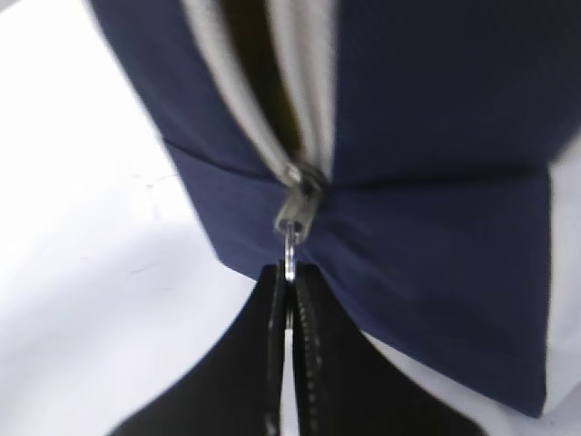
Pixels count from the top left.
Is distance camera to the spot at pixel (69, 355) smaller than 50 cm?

yes

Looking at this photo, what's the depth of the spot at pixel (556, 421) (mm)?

150 mm

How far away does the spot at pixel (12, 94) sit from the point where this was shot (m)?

0.420 m

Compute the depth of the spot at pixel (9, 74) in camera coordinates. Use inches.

17.8 in

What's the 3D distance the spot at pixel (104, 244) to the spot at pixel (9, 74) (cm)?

30.3 cm

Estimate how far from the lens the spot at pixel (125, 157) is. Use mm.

310 mm

